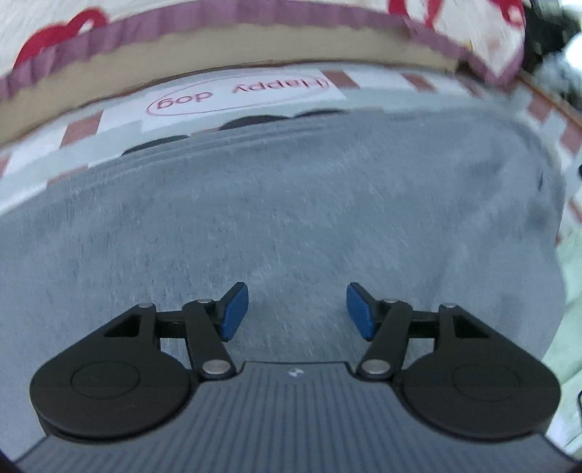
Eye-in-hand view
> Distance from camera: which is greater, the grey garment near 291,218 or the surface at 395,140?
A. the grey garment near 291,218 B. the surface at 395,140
B.
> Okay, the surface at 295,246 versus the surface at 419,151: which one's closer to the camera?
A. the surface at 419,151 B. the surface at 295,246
B.
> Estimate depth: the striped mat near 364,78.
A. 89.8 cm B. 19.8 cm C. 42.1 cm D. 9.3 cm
C.
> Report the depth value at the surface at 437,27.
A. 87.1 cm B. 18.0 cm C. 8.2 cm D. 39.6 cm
D.
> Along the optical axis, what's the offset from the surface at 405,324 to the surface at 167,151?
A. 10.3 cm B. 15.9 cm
B.
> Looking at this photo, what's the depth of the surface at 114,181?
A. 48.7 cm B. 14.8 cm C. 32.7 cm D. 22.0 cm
D.
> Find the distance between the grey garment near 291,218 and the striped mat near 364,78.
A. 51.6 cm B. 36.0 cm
B.
